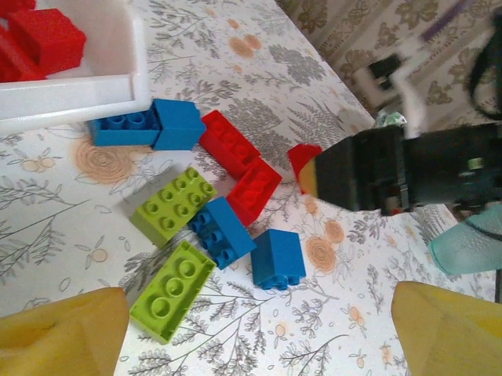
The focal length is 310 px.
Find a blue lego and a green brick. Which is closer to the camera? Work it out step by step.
Blue lego: pixel (227, 240), depth ~ 22.4 cm
Green brick: pixel (159, 311), depth ~ 19.6 cm
Compare the depths: 19.6 < 22.4
Closer: green brick
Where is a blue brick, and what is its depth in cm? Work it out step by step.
Location: (183, 127)
Opposite edges: (180, 101), (180, 150)
Size in pixels = 150 - 101 = 49 px
Physical size ~ 4.2 cm
Depth = focal length * physical size / size in pixels = 310 * 4.2 / 49 = 26.6 cm
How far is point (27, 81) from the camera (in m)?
0.184
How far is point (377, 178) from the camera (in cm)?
21.7
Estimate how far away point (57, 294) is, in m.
0.178
